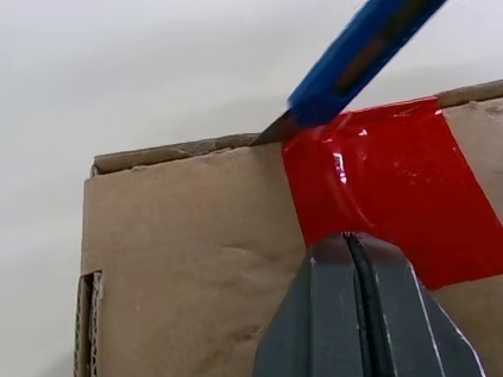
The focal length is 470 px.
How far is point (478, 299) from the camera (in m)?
0.098
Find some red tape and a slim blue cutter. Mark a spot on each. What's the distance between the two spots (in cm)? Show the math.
Red tape: at (400, 189), depth ≈ 11.1 cm
Slim blue cutter: at (383, 22), depth ≈ 10.3 cm
Offset across the image ≈ 3.7 cm
Depth offset = 11.1 - 10.3 = 0.8 cm
Straight-line distance = sqrt(offset across the image^2 + depth offset^2) = sqrt(3.7^2 + 0.8^2) = 3.8 cm
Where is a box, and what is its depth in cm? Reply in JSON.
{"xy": [234, 291], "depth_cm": 9.7}
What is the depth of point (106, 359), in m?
0.091
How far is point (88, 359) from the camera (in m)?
0.091
